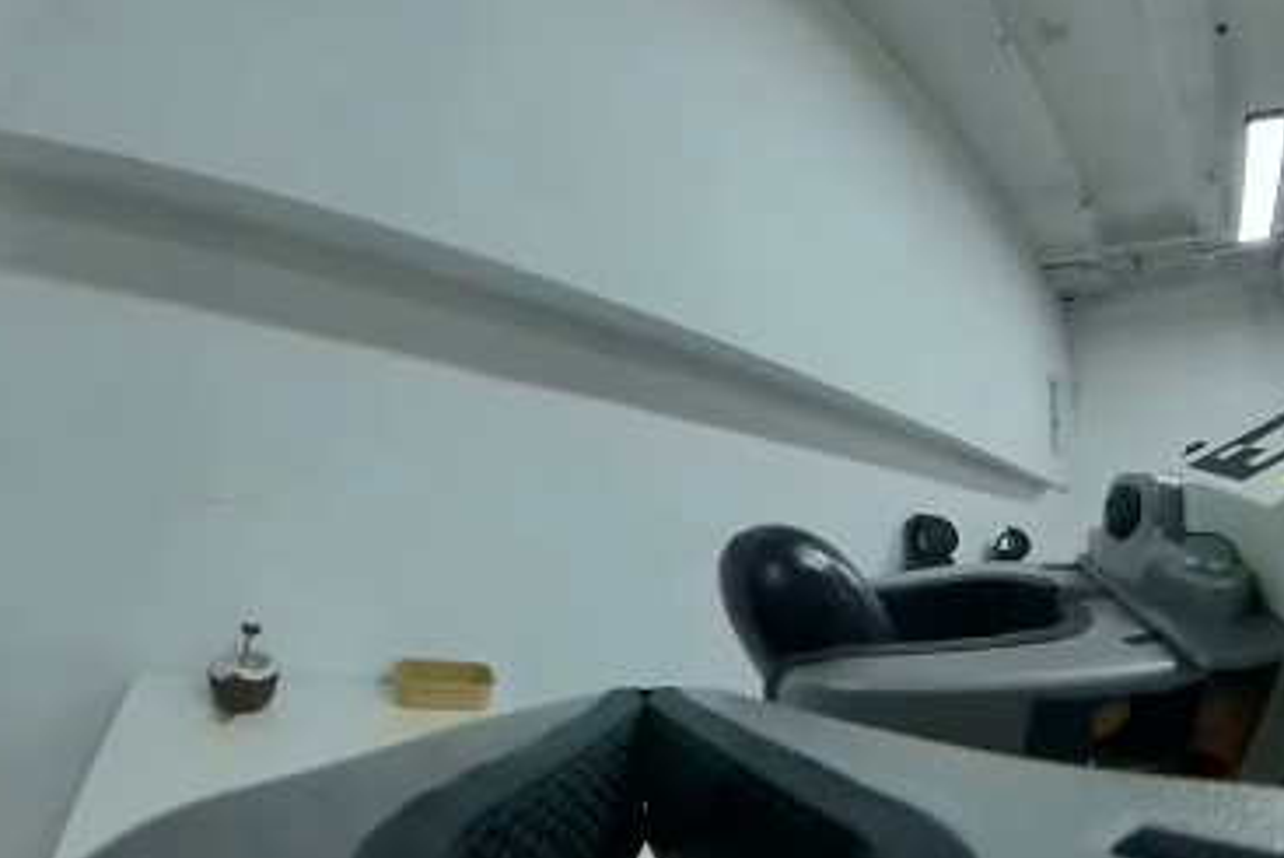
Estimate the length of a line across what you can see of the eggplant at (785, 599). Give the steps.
True size ≈ 3.7 cm
Endpoints: (731, 625), (855, 567)
Apparent size = sqrt((855 - 731)^2 + (625 - 567)^2) = 137 px
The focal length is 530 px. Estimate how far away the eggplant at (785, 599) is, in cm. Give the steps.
Depth = focal length * true size / apparent size = 530 * 3.7 / 137 = 14.3 cm
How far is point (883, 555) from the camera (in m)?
1.831
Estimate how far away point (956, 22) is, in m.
1.709
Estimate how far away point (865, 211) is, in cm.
160.6
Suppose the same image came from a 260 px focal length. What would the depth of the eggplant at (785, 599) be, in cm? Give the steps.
Depth = focal length * true size / apparent size = 260 * 3.7 / 137 = 7.0 cm
